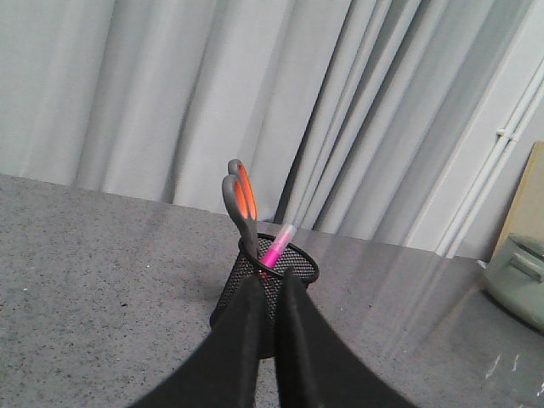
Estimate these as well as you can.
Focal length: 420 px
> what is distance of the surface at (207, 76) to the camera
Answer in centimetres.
65.7
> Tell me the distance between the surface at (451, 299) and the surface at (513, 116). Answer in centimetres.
48.3
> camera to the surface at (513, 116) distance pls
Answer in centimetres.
100.2
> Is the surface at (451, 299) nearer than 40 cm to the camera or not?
No
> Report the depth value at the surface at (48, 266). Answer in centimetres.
42.4
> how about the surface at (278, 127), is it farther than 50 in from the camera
No
